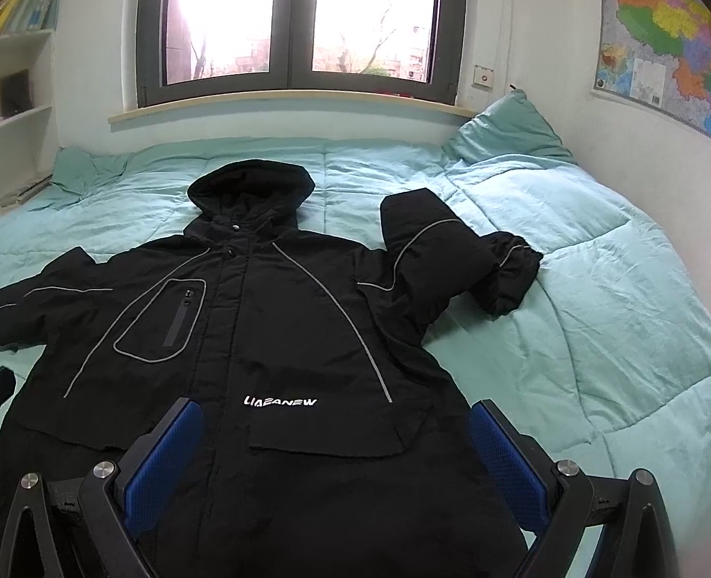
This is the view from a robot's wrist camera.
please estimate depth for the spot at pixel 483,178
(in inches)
about 29.7 in
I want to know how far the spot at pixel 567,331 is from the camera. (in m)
about 0.396 m
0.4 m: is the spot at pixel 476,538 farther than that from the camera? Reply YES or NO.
NO
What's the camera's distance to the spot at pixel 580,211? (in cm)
about 51.4 cm
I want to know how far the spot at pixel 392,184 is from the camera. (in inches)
about 31.9 in
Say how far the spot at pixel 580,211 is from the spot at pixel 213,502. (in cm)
about 74.0 cm
